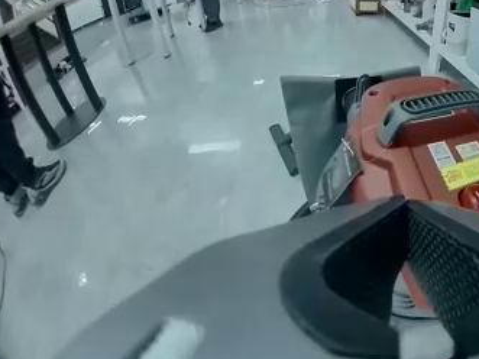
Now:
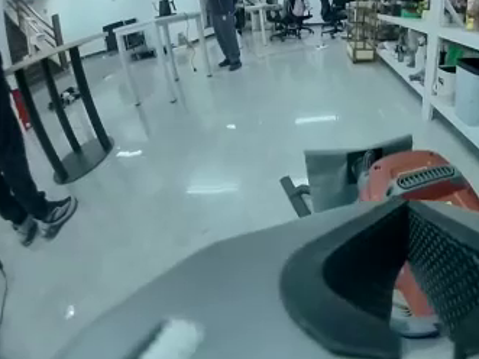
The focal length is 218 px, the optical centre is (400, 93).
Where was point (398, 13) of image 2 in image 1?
out of view
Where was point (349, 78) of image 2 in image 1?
[352, 31]
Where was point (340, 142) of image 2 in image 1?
hidden
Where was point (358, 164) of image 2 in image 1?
[348, 95]
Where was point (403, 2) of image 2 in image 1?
out of view
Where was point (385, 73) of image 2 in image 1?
[390, 24]
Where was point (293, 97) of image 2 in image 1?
[290, 48]
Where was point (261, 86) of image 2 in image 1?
[258, 38]
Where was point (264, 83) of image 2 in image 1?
[261, 35]
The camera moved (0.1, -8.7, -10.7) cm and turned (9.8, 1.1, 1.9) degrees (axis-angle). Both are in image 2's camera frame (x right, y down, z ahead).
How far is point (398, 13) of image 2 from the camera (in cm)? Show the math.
Match in image 1: out of view, so can't triangulate
Depth by eye ≈ 211.6 cm
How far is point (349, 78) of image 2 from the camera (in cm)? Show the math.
Match in image 1: (352, 31)
Lens distortion: small
Without the rotation = (352, 31) rotated by (-9.8, -1.1, -1.9) degrees = (348, 71)
Disparity in y = 71 - 78 = -7 px, too small to triangulate
Depth by eye ≈ 217.9 cm
